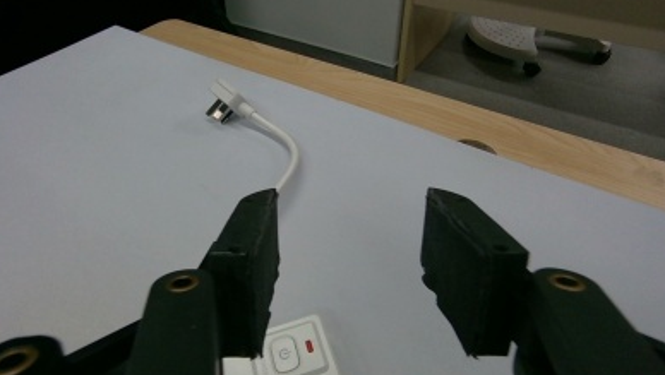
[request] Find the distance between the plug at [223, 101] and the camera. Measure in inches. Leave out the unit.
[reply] 14.1
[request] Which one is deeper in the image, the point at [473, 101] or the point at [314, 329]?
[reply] point at [473, 101]
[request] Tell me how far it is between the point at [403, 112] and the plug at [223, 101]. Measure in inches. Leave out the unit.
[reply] 7.7
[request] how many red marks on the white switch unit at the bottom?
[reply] One
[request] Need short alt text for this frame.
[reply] A gripper's dark jaws open above a pale tabletop with a white power strip and its cord.
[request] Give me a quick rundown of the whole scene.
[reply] Two dark gripper jaws reach in from the bottom of the frame over a pale work surface with a wood-coloured edge. Between and behind them are a white unit with a push button and a white cable ending in a plug. Past the table edge there is a grey floor and part of a white wheeled base.
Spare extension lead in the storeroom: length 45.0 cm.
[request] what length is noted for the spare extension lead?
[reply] 45.0 cm
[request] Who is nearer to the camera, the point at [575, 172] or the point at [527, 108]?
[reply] point at [575, 172]
